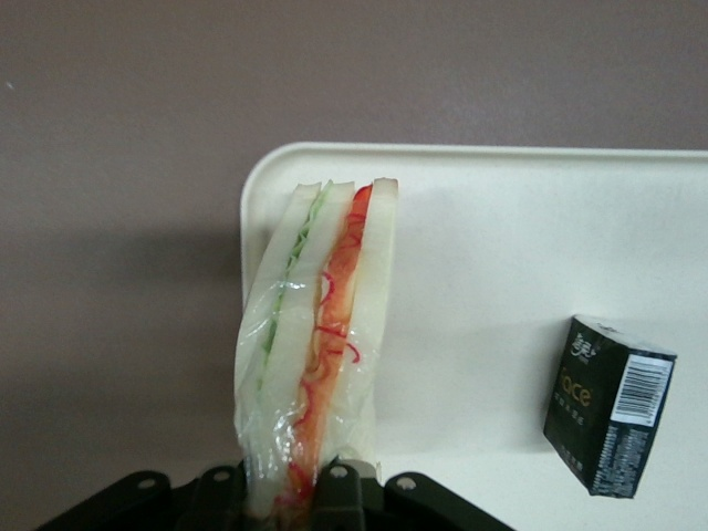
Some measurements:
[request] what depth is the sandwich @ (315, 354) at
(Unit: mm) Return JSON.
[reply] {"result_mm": 124}
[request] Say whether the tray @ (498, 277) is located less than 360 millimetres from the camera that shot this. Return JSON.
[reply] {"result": true}
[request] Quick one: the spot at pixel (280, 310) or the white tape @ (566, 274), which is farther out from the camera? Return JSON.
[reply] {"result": null}
